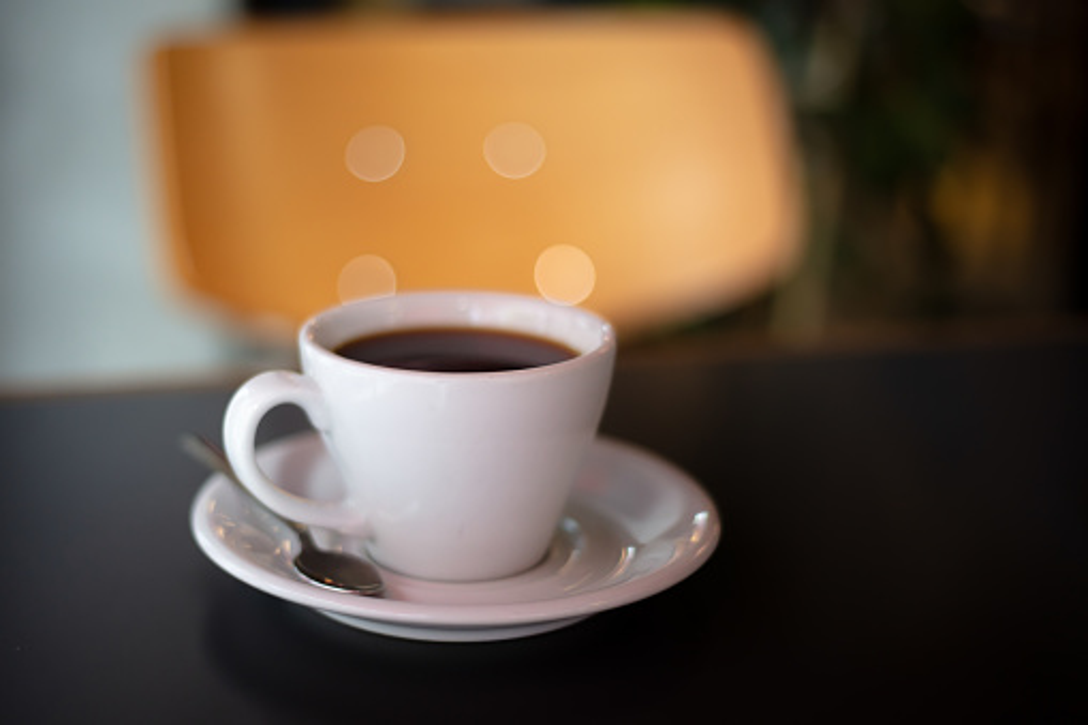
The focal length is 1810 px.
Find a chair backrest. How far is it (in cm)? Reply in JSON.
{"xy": [482, 161], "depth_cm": 114.6}
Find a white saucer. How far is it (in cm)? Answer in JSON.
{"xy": [567, 587], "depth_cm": 51.0}
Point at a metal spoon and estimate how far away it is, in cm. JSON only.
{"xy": [308, 550], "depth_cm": 51.5}
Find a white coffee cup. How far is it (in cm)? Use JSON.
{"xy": [439, 433], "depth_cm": 49.5}
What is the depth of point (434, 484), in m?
0.51
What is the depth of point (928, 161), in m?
1.57
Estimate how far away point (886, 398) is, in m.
0.71
